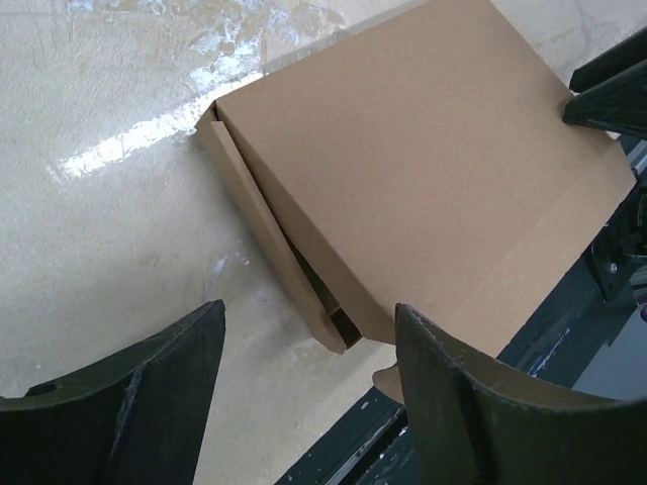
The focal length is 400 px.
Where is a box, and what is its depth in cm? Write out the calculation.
Location: (405, 166)
Opposite edges: (351, 37), (516, 332)
Apparent size = √((516 − 351)² + (332 − 37)²) = 338 px
Actual size ≈ 16.2 cm
Depth = focal length × actual size / apparent size = 400 × 16.2 / 338 = 19.2 cm
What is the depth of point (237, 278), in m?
0.207
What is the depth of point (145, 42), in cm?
18.1
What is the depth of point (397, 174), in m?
0.178
